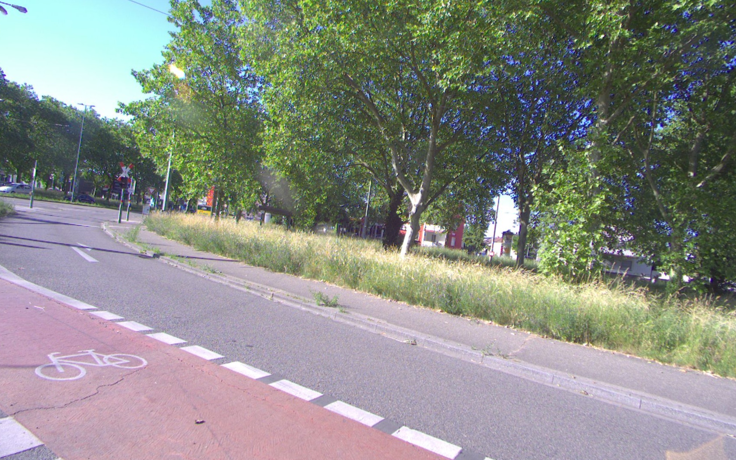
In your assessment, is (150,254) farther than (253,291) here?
Yes

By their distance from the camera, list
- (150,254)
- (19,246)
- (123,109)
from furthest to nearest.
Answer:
1. (123,109)
2. (150,254)
3. (19,246)

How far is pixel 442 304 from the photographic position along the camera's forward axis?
9137 mm

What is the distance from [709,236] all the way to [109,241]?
2513cm

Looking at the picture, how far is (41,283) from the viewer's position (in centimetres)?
750

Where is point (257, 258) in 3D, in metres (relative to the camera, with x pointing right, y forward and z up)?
(-3.53, 13.70, -0.90)

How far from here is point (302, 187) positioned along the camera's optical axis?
2998 centimetres

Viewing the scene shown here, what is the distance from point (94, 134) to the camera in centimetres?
8035

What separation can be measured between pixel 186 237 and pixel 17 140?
63.9m

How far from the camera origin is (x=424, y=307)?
31.4 ft

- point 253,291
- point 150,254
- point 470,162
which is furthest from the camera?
point 470,162

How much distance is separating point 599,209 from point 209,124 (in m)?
23.3

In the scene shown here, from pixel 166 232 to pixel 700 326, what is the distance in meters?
21.7

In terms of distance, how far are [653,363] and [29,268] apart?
465 inches

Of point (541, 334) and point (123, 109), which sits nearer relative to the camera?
point (541, 334)

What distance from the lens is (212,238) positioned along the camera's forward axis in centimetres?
1564

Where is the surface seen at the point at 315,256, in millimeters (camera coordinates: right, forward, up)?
(-1624, 13067, -798)

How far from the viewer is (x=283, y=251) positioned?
1297cm

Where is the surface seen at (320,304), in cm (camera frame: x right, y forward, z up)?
(-98, 867, -148)

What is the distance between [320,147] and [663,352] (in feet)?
79.3

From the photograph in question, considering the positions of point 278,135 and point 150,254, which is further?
point 278,135

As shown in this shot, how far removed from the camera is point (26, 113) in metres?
65.4

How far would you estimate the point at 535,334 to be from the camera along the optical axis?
8.01 m
